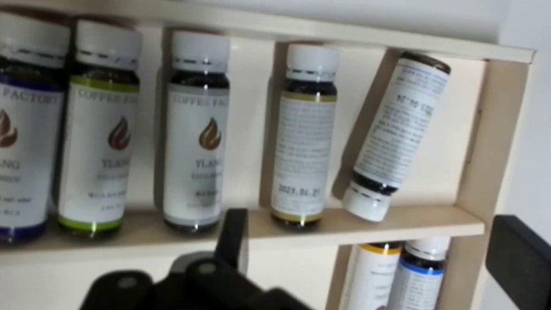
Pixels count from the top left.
How long does the gold-banded bottle seen at x=304, y=150 measure from end to end? No need to be exact. Reply in plain English.

Taking its longest dimension, the gold-banded bottle seen at x=304, y=150 measures about 0.08 m.

How far off is the blue-banded bottle seen at x=417, y=286 from the gold-banded bottle seen at x=304, y=150? No need to be exact. Reply in plain English.

In the real scene, the gold-banded bottle seen at x=304, y=150 and the blue-banded bottle seen at x=417, y=286 are separated by 0.10 m, point to point.

Please determine how far apart the yellow-banded bottle seen at x=373, y=279 and the tilted bottle seen at x=402, y=123 are. No need to be exact. Reply in plain English.

Going straight from the yellow-banded bottle seen at x=373, y=279 to the tilted bottle seen at x=402, y=123 covers 0.08 m.

Compared to 0.01 m, is the gold-banded bottle seen at x=304, y=150 wider? Return a boolean.

true

